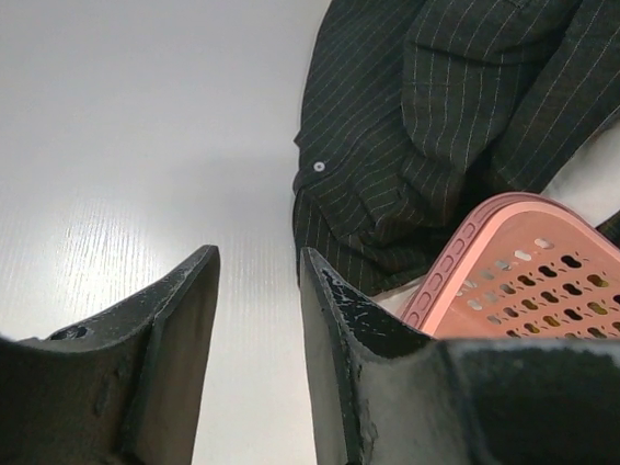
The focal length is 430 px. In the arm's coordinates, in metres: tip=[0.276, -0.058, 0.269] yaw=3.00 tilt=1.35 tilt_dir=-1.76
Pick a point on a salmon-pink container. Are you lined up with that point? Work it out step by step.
Salmon-pink container: pixel (524, 270)
Spot straight below the gripper: (222, 357)
Error right in the picture ~ 0.230 m
Error up in the picture ~ 0.060 m
Picture right, in the arm's axes = (cos(yaw), sin(yaw)) = (cos(3.00), sin(3.00)) = (-0.990, 0.141)
Picture up, in the arm's axes = (-sin(yaw), cos(yaw)) = (-0.141, -0.990)
Move = error right * picture right + error up * picture up = 0.230 * (-0.990, 0.141) + 0.060 * (-0.141, -0.990) = (-0.236, -0.027) m
Target = tip + move = (0.276, -0.058) + (-0.236, -0.027) = (0.040, -0.085) m
Length of the move = sqrt((-0.236)**2 + (-0.027)**2) = 0.238 m
Lined up (within 0.02 m)? 0.238 >= 0.02, so no
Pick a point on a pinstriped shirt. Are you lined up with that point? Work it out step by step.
Pinstriped shirt: pixel (470, 59)
Spot straight below the gripper: (222, 357)
Error right in the picture ~ 0.147 m
Error up in the picture ~ 0.180 m
Picture right, in the arm's axes = (cos(yaw), sin(yaw)) = (cos(3.00), sin(3.00)) = (-0.990, 0.141)
Picture up, in the arm's axes = (-sin(yaw), cos(yaw)) = (-0.141, -0.990)
Move = error right * picture right + error up * picture up = 0.147 * (-0.990, 0.141) + 0.180 * (-0.141, -0.990) = (-0.171, -0.157) m
Target = tip + move = (0.276, -0.058) + (-0.171, -0.157) = (0.105, -0.215) m
Length of the move = sqrt((-0.171)**2 + (-0.157)**2) = 0.232 m
Lined up (within 0.02 m)? 0.232 >= 0.02, so no
